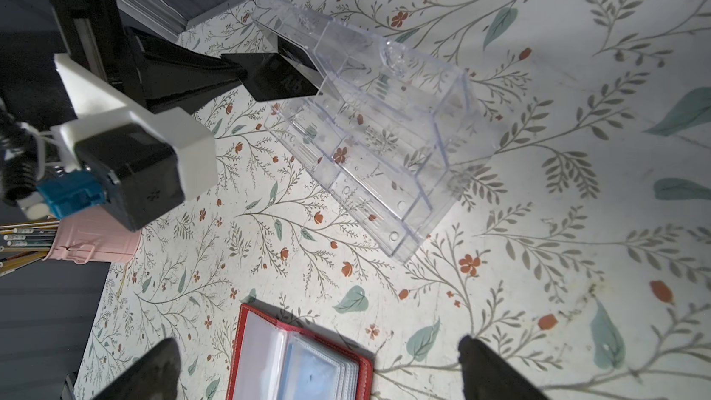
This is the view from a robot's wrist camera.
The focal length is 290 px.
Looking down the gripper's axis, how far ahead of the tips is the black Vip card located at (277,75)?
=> Estimated 0.168 m.
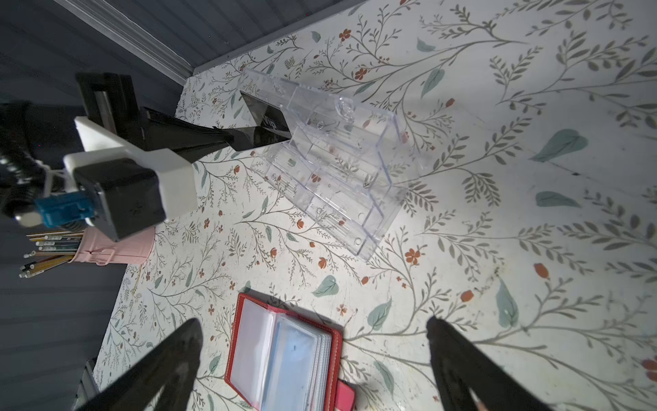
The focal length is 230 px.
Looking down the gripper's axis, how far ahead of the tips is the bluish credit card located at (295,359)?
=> Estimated 0.084 m.
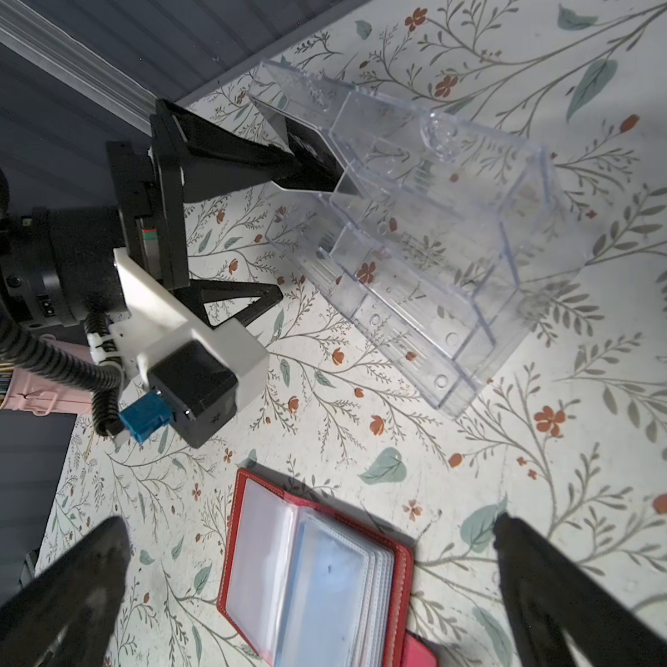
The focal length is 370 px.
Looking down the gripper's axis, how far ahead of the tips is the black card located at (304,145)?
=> Estimated 0.176 m.
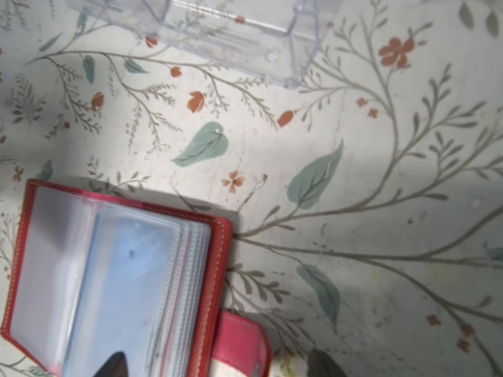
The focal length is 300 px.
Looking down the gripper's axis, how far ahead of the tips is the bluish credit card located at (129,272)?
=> Estimated 0.058 m.
